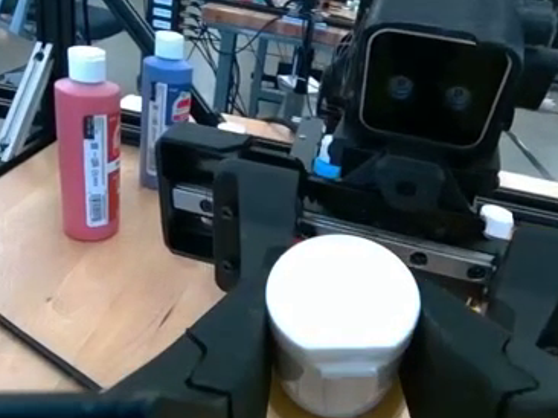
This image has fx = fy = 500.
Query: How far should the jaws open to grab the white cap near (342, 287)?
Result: 1.0 inches, roughly.
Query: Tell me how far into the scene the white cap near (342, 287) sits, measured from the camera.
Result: It's 3.5 inches away.
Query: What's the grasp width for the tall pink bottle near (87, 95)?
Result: 1.8 inches
